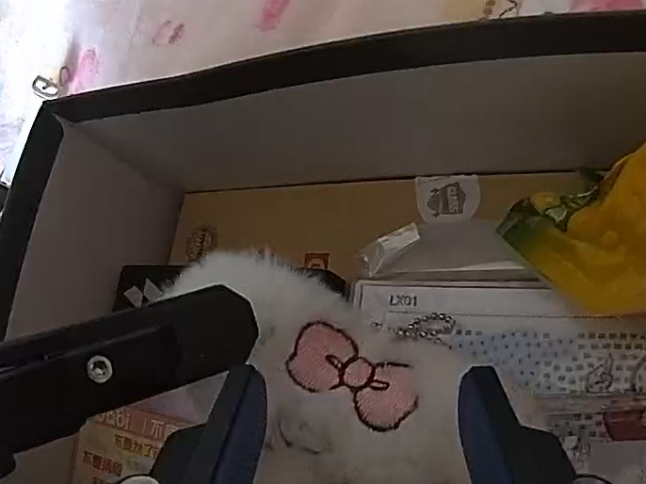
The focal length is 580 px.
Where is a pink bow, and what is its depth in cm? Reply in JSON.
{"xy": [327, 361], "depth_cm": 14.3}
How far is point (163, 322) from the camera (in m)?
0.111
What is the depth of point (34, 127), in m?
0.202
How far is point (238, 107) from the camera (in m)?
0.185
